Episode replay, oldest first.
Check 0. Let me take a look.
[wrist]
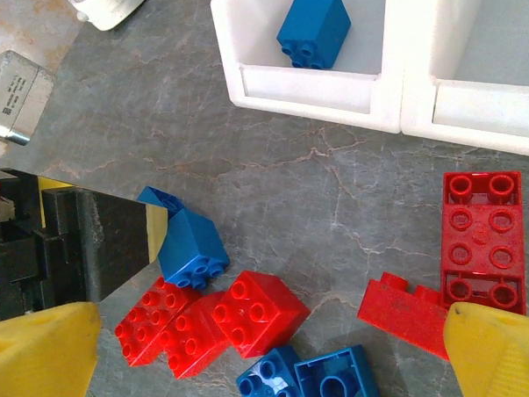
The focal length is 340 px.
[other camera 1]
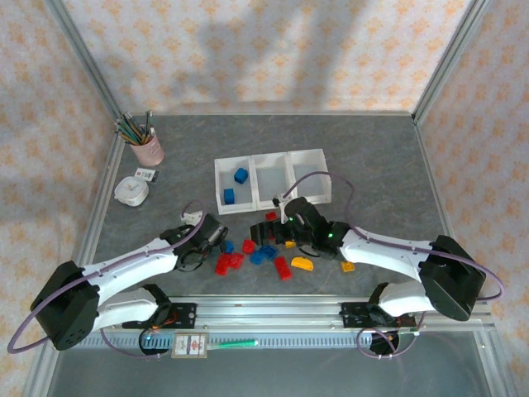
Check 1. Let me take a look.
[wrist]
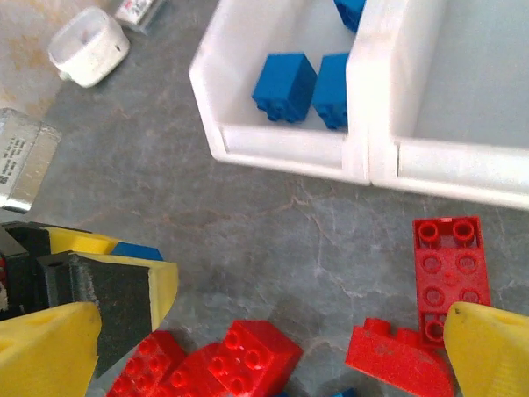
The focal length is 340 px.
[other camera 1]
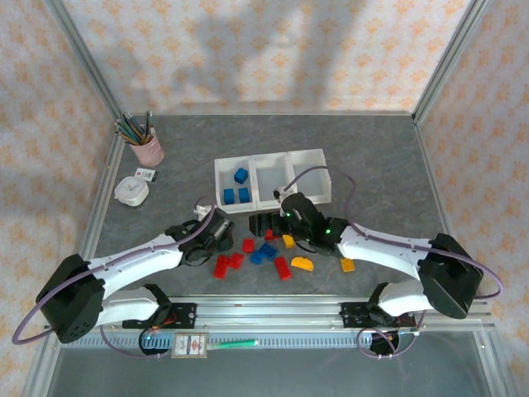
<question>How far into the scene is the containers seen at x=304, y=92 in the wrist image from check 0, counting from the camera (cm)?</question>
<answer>Around 20.1 cm.</answer>
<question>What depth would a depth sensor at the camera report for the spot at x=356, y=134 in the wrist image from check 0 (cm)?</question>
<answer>21.8 cm.</answer>
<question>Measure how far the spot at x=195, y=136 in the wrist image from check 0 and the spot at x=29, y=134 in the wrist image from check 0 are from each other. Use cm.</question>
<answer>Approximately 13.3 cm.</answer>
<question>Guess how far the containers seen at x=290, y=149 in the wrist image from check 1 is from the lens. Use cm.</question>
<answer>It's 21.4 cm away.</answer>
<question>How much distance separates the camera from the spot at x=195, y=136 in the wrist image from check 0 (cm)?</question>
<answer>It's 29.5 cm away.</answer>
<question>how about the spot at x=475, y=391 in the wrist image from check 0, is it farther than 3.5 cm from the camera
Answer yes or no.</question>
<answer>yes</answer>
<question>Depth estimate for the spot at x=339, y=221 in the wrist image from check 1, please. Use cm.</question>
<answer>22.4 cm or so.</answer>
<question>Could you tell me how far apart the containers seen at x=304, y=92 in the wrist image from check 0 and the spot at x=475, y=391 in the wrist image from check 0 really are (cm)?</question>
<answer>Somewhere around 16.4 cm.</answer>
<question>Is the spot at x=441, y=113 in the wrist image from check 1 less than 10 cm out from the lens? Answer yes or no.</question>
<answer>no</answer>
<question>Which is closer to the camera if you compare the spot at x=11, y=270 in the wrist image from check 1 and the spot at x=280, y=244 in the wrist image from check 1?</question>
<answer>The spot at x=11, y=270 in the wrist image from check 1 is nearer the lens.</answer>
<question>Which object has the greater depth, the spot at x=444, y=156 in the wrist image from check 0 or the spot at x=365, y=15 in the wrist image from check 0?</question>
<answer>The spot at x=365, y=15 in the wrist image from check 0 is further.</answer>
